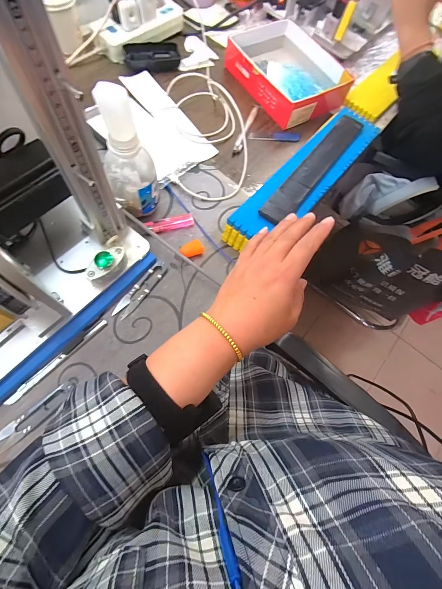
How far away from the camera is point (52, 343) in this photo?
0.354 metres

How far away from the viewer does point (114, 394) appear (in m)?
0.227

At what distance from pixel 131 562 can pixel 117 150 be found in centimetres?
38.0

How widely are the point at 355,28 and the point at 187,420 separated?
91.6cm

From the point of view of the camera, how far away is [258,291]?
0.879 ft

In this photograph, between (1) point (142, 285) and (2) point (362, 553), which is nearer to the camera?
(2) point (362, 553)

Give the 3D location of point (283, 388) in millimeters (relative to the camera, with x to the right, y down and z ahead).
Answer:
(82, 123, 366)

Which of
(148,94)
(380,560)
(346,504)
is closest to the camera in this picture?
(380,560)

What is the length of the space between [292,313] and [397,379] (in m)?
1.063

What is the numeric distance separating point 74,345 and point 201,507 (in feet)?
0.845

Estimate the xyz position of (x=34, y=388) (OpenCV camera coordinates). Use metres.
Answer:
(-0.229, 0.116, 0.343)

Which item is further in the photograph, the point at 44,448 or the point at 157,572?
the point at 44,448

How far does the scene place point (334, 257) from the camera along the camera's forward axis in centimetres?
108.6

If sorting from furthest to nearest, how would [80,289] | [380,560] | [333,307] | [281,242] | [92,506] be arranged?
1. [333,307]
2. [80,289]
3. [281,242]
4. [92,506]
5. [380,560]

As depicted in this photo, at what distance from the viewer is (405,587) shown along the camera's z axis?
0.434ft

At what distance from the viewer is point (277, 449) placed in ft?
0.732

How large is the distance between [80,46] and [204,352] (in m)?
0.650

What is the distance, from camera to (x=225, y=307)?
27.0cm

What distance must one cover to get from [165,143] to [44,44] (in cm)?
31.0

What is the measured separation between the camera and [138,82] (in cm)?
53.5

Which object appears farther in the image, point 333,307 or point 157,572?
point 333,307

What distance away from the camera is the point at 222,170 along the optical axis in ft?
1.637

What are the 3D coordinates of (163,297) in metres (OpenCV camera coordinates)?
(-0.083, 0.005, 0.403)
